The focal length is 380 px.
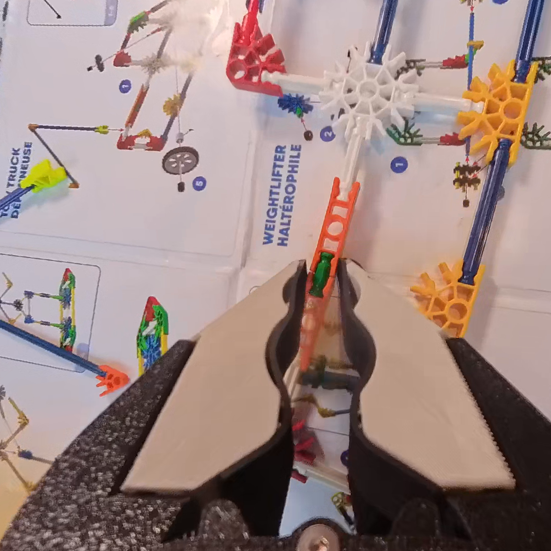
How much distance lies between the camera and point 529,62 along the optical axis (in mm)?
134

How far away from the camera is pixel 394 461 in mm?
63

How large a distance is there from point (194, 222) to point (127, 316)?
0.054 m

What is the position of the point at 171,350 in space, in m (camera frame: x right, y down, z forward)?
(-0.024, 0.019, 0.096)

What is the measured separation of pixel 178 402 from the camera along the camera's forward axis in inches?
3.16

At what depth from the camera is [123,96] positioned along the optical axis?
0.674ft

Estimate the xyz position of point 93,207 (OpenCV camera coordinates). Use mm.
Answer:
(-85, -31, 204)

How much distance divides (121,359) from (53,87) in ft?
0.468

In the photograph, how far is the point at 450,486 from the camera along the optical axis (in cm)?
5.7

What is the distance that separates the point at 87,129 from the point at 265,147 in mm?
94

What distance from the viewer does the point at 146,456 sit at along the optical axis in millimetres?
70

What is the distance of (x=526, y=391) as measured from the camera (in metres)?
0.125

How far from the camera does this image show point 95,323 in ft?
0.638

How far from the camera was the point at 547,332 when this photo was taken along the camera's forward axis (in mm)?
125

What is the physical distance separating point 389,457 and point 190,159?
161 mm

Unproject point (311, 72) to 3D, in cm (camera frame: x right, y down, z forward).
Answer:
(1.7, -8.6, 17.2)
